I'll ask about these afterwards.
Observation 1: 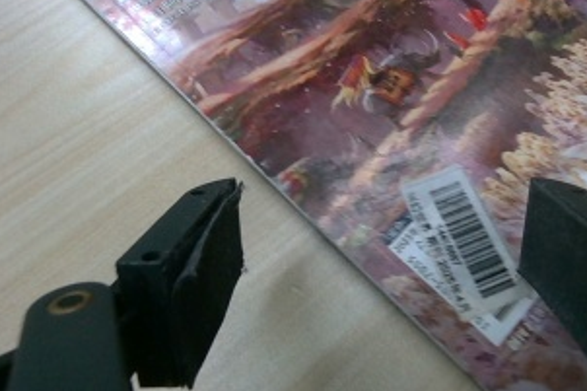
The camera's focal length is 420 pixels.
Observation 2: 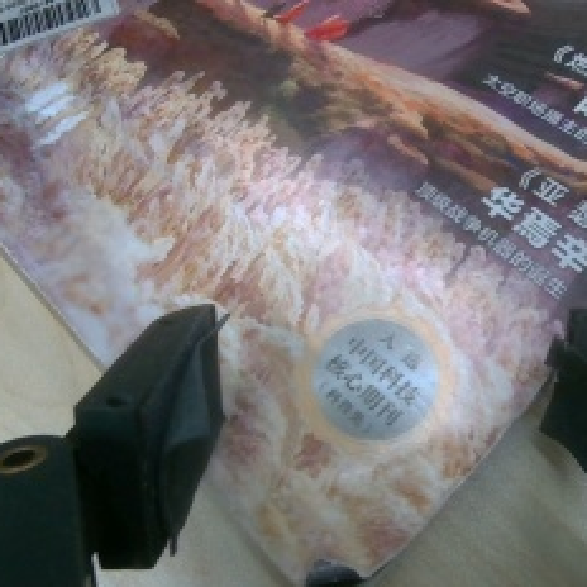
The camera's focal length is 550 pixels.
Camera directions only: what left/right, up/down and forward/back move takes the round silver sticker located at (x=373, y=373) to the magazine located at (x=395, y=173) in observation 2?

right: 0.6 centimetres, then up: 4.3 centimetres, then forward: 1.7 centimetres

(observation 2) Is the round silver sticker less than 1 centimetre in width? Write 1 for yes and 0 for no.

0

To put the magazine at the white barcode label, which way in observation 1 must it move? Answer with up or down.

down

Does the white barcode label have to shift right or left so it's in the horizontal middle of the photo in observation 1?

left

